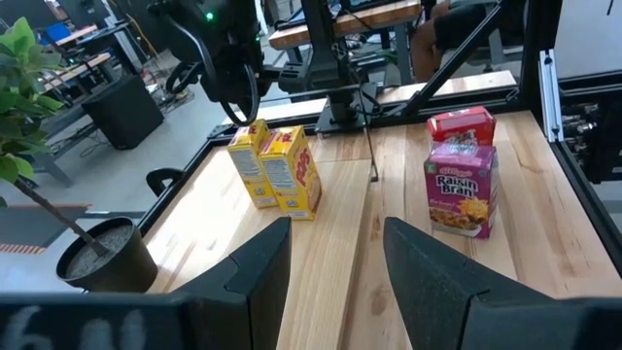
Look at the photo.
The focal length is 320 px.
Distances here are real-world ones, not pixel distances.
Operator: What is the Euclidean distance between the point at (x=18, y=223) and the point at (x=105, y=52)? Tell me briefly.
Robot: 214 cm
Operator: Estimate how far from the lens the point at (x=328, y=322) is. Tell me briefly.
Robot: 34 cm, roughly.
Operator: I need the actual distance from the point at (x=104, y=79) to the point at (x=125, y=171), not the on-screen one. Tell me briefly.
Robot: approx 149 cm
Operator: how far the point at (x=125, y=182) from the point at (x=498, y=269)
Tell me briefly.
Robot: Close to 308 cm.
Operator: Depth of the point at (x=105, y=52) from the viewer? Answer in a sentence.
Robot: It's roughly 373 cm from the lens.
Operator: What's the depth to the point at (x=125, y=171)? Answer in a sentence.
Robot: The point at (x=125, y=171) sits about 297 cm away.
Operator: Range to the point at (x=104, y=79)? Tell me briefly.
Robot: Somewhere near 369 cm.
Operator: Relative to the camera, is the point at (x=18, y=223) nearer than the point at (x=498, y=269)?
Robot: Nope.
